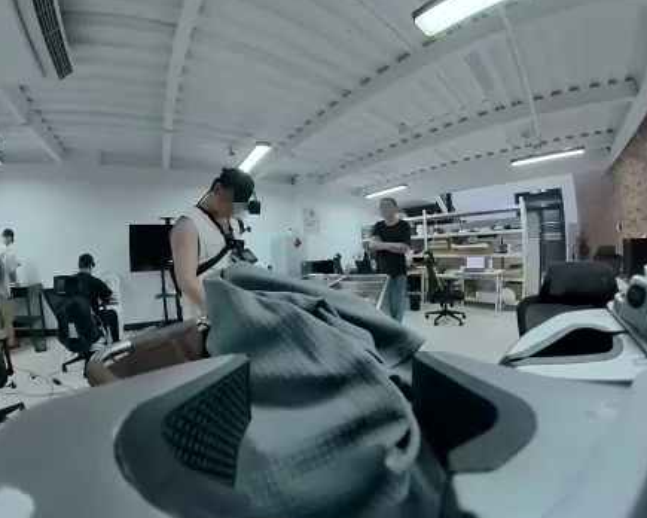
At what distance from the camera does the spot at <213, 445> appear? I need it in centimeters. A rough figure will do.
6 centimeters
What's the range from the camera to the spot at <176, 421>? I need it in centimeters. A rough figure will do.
4 centimeters
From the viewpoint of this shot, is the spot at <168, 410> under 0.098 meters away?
Yes
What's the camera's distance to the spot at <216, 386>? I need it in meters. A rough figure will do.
0.06 meters
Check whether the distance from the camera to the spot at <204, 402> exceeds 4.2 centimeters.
Yes
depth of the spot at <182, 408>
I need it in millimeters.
47 millimeters
